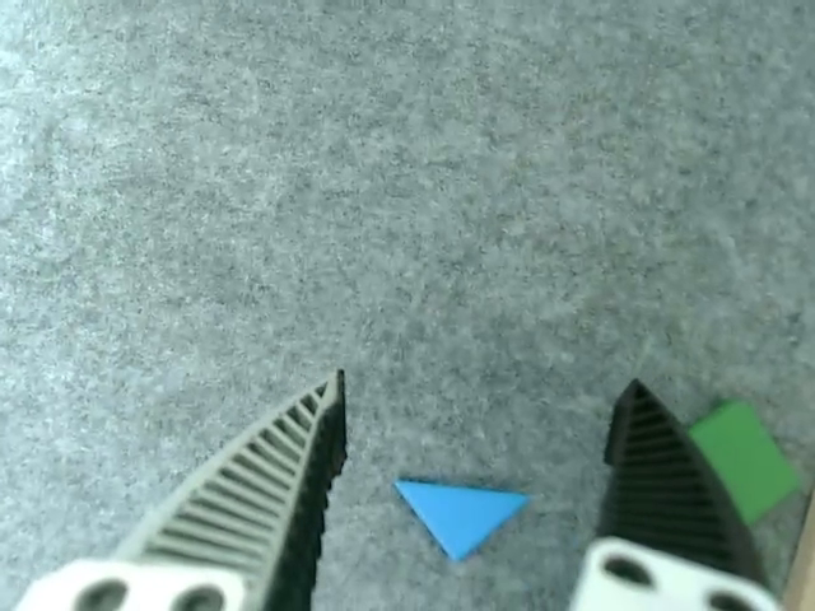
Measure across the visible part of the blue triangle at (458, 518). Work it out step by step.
True size: about 2.1 cm
Opposite edges: (453, 559), (462, 487)
Apparent size = sqrt((462 - 453)^2 + (559 - 487)^2) = 73 px
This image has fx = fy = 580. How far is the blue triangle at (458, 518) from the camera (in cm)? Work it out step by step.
Depth = focal length * true size / apparent size = 580 * 2.1 / 73 = 16.7 cm
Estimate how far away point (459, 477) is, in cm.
18.8
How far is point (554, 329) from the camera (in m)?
0.196
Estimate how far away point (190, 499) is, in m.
0.090
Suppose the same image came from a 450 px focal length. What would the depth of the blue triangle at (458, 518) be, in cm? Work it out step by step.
Depth = focal length * true size / apparent size = 450 * 2.1 / 73 = 12.9 cm
